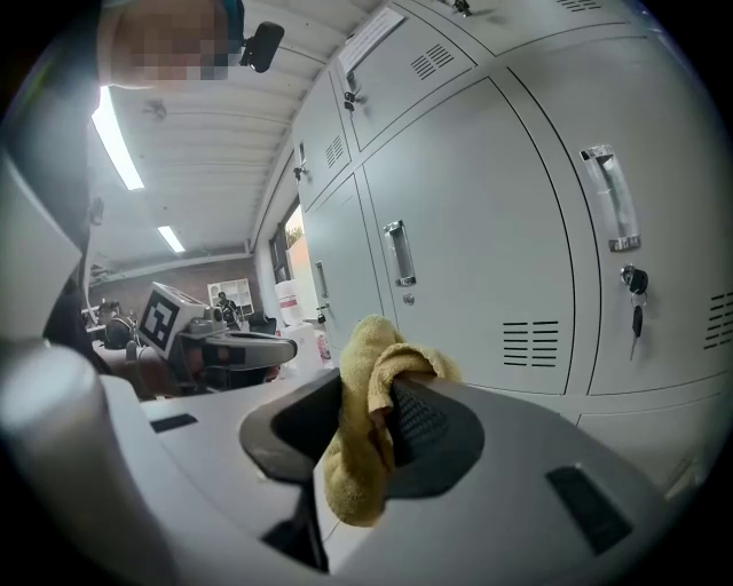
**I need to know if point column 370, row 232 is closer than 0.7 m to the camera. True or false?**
true

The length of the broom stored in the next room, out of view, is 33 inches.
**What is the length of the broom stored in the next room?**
33 inches

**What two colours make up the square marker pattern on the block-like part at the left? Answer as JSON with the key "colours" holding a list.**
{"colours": ["black", "white"]}

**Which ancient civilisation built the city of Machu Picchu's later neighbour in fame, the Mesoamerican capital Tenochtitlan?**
The Aztecs

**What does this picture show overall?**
A fisheye view from a gripper holding a yellowish cloth in front of a wall of grey metal lockers, in a room with ceiling lights.

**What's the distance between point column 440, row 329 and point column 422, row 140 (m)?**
It comes to 0.295 m.

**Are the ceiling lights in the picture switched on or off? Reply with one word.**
On

